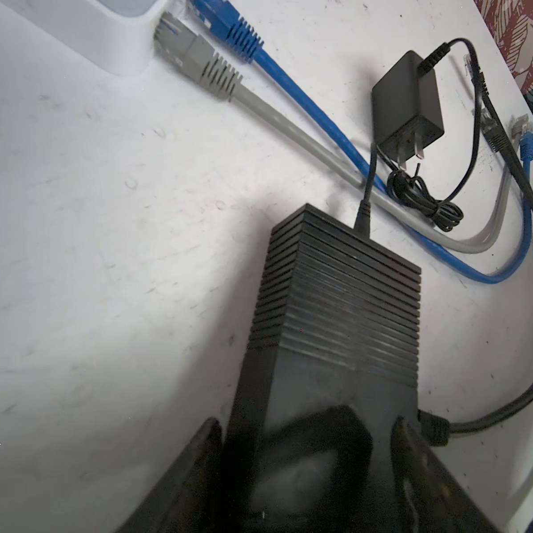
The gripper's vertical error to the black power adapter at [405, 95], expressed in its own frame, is 9.0 centimetres up.
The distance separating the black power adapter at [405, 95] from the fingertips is 17.5 centimetres.
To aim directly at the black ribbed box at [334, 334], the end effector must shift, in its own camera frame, up.
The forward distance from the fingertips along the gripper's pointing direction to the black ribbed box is 2.1 centimetres.
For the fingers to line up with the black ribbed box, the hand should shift 1.1 centimetres right.
